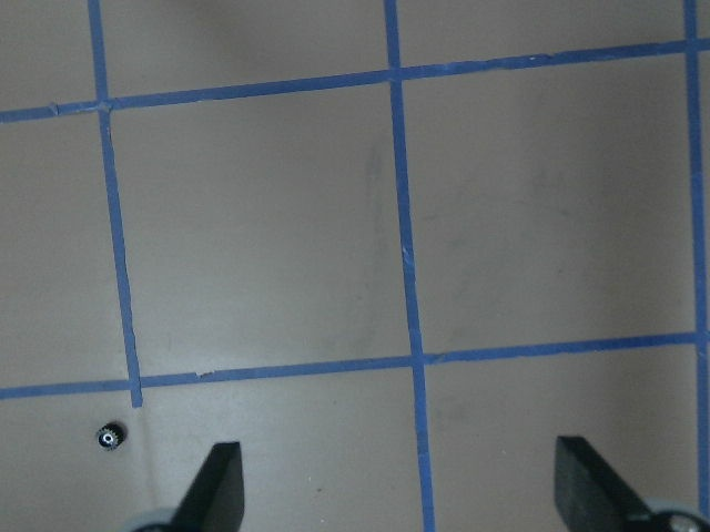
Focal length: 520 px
forward gap from the jaw tips along the approach axis to the small black toothed bearing gear - 27.4 centimeters.
end effector lateral offset to the small black toothed bearing gear - Left 22.5 centimeters.
